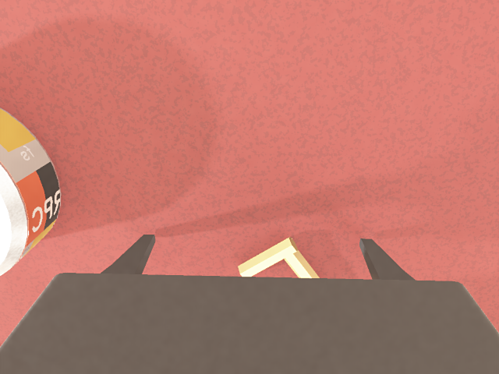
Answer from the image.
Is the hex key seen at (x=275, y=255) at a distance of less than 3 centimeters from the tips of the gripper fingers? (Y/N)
Y.
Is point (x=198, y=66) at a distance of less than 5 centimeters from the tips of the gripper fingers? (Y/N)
N.
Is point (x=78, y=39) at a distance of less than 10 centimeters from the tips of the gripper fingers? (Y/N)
N.
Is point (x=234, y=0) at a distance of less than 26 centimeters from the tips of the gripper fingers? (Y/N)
Y.
